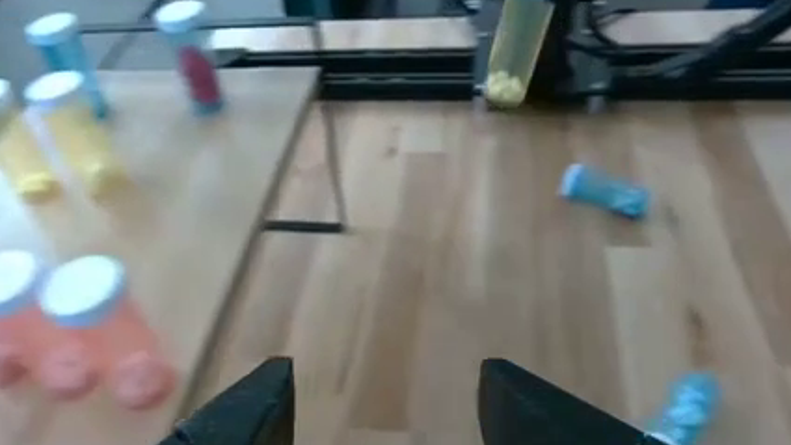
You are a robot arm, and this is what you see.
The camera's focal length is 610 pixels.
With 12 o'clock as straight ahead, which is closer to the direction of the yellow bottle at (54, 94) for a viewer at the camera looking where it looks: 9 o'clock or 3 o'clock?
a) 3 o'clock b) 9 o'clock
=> b) 9 o'clock
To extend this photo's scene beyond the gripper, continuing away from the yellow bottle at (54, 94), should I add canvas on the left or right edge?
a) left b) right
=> b) right
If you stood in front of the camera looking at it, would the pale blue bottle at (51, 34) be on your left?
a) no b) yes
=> a) no
